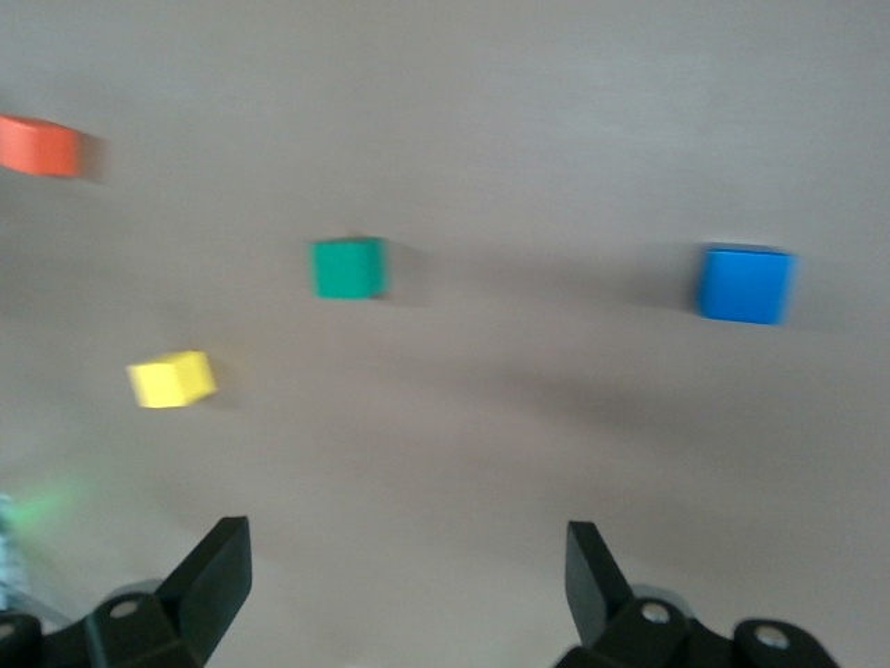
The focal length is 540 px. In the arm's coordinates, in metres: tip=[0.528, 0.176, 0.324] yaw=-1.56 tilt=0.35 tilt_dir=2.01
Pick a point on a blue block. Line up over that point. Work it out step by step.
Blue block: pixel (746, 281)
Spot straight below the gripper: (552, 311)
Gap right in the image ~ 0.137 m
Gap up in the image ~ 0.040 m
Image right, in the arm's axes = (cos(yaw), sin(yaw)) = (cos(-1.56), sin(-1.56)) = (0.011, -1.000)
Image up, in the arm's axes = (-sin(yaw), cos(yaw)) = (1.000, 0.011)
Move = gap right * image right + gap up * image up = 0.137 * (0.011, -1.000) + 0.040 * (1.000, 0.011) = (0.042, -0.137) m
Goal = tip + move = (0.528, 0.176) + (0.042, -0.137) = (0.570, 0.039) m
Length of the move = sqrt(0.042**2 + (-0.137)**2) = 0.143 m
Lined up already (within 0.02 m)? 0.143 >= 0.02, so no
